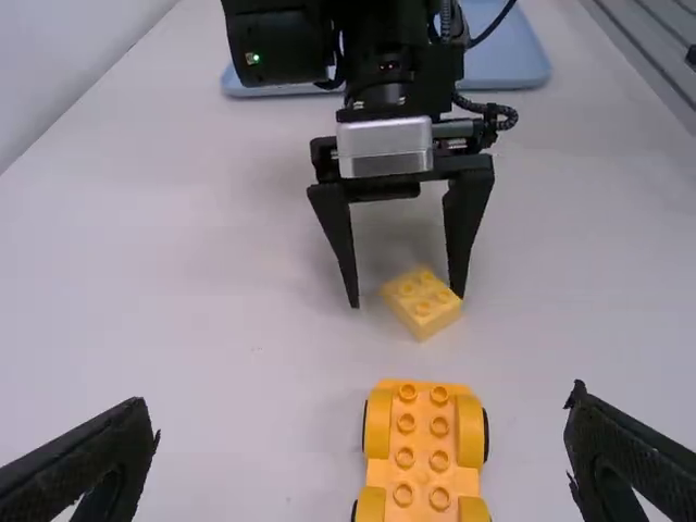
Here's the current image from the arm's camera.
How far do I need to slide sideways to line up with the yellow two-stud block seen at (417,296)? Answer in a sentence.
Answer: The lateral shift required before the jaws line up with the yellow two-stud block seen at (417,296) is 0.037 m right.
